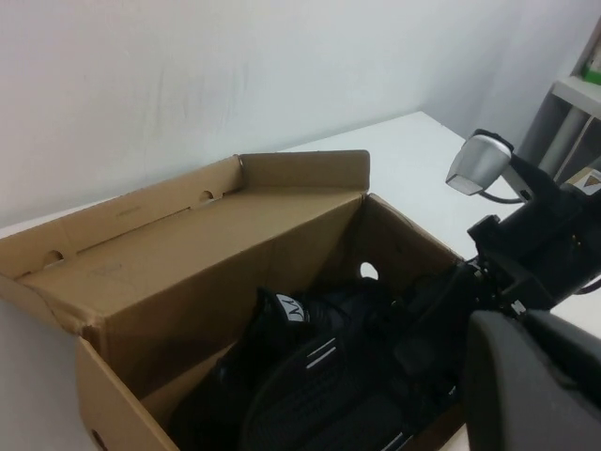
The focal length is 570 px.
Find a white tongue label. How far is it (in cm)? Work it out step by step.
Location: (293, 309)
Edge pixels: (286, 296), (299, 321)
Apparent size = √((299 - 286)² + (321 - 296)²) = 28 px
True size ≈ 2.4 cm
Depth = focal length × true size / apparent size = 570 × 2.4 / 28 = 48.9 cm
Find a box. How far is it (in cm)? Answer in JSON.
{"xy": [151, 274], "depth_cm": 46.6}
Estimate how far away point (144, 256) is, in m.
0.52
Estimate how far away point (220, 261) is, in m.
0.47
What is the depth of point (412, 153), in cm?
91.9
